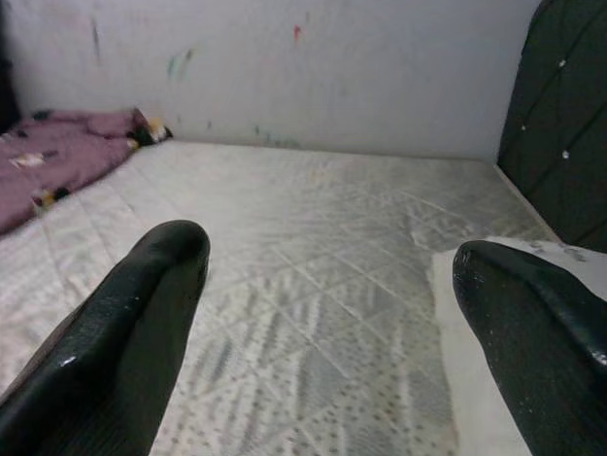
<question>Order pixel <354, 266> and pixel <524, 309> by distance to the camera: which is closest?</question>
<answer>pixel <524, 309></answer>
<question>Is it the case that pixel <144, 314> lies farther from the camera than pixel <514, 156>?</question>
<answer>nope</answer>
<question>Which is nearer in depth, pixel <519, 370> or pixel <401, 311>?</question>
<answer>pixel <519, 370></answer>
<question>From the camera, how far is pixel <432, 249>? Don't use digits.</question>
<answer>eighty-three centimetres</answer>
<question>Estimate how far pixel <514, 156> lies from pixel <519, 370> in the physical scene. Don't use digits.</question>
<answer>one hundred twenty-four centimetres</answer>
